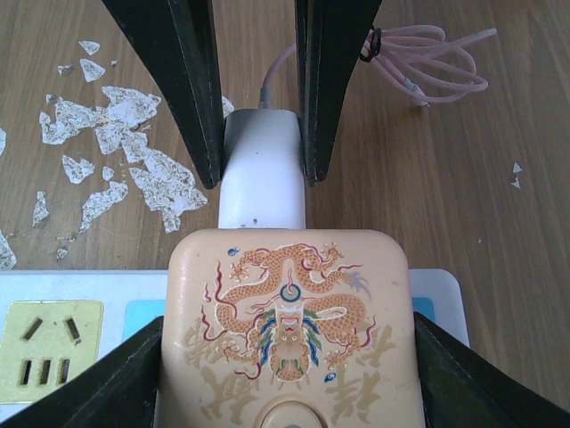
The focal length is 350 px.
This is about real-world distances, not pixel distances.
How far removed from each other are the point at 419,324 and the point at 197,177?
0.13 metres

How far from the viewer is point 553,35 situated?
233 millimetres

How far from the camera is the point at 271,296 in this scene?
2.98 inches

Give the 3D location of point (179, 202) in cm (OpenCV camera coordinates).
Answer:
(-5.4, -0.6, 17.5)

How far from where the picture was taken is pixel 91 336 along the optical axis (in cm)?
12.5

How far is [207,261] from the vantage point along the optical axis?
0.08 m

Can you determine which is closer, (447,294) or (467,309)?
(447,294)

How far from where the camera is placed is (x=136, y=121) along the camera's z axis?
0.617 ft

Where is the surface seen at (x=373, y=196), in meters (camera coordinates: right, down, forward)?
(0.046, -0.010, 0.185)

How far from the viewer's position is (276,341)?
73 mm

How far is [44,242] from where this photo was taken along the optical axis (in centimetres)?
16.3

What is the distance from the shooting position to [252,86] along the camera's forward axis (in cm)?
20.1

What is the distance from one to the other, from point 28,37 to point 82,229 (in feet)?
0.41

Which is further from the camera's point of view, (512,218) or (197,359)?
(512,218)

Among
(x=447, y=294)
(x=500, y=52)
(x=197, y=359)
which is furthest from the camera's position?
(x=500, y=52)

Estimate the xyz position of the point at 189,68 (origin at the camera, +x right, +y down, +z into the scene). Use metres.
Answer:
(-0.023, -0.035, 0.081)

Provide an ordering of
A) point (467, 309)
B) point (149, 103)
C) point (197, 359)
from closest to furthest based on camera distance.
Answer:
1. point (197, 359)
2. point (467, 309)
3. point (149, 103)

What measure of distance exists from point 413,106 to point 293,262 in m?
0.17

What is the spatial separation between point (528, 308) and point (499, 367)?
3.4cm

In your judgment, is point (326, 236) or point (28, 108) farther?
point (28, 108)

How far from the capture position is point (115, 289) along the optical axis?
5.14 inches

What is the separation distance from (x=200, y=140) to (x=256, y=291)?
0.05 meters
